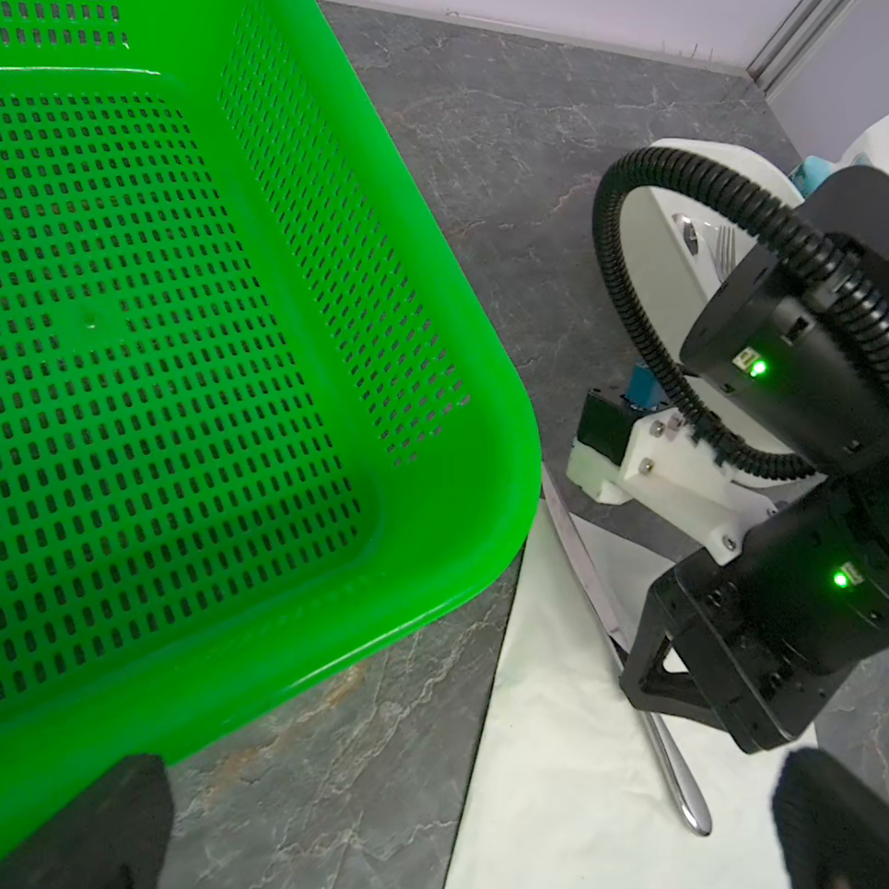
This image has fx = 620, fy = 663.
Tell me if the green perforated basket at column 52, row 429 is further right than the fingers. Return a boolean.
False
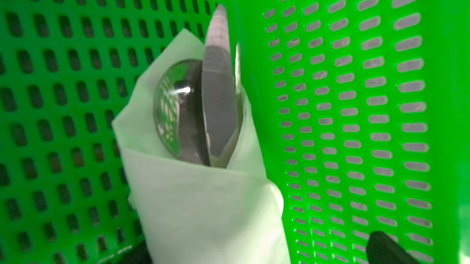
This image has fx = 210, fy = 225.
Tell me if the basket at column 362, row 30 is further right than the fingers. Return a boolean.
True
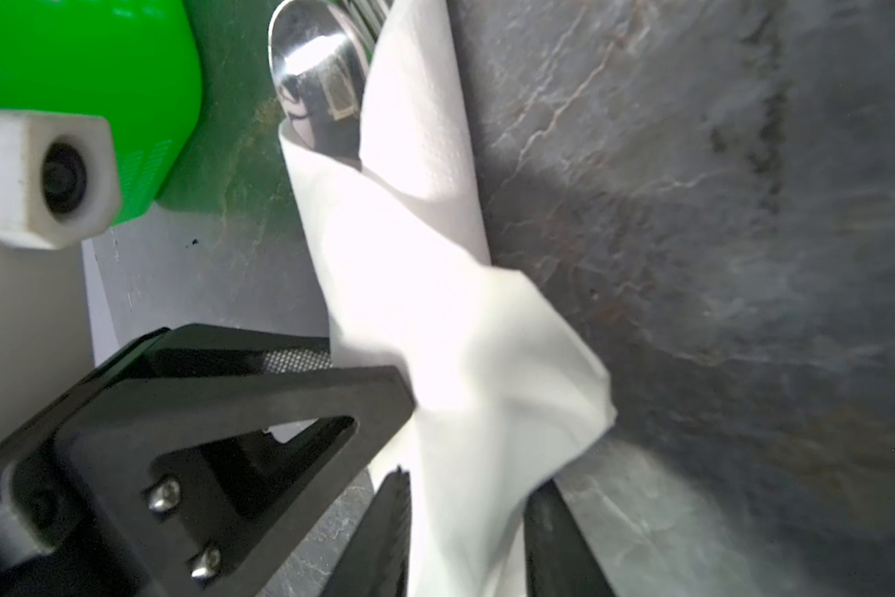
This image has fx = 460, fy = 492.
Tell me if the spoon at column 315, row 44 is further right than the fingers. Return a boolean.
False
